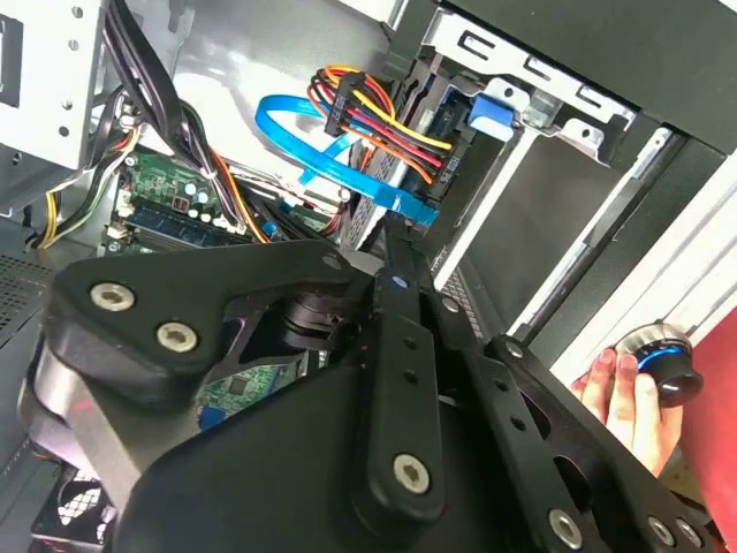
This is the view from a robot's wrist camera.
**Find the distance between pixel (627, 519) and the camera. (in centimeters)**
7.9 centimeters

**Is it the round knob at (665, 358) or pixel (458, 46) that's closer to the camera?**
Pixel (458, 46)

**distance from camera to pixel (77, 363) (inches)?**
2.6 inches

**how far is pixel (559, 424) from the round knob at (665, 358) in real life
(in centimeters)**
38.6 centimeters

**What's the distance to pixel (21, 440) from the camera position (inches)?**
13.1 inches

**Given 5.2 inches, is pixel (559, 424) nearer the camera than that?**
Yep

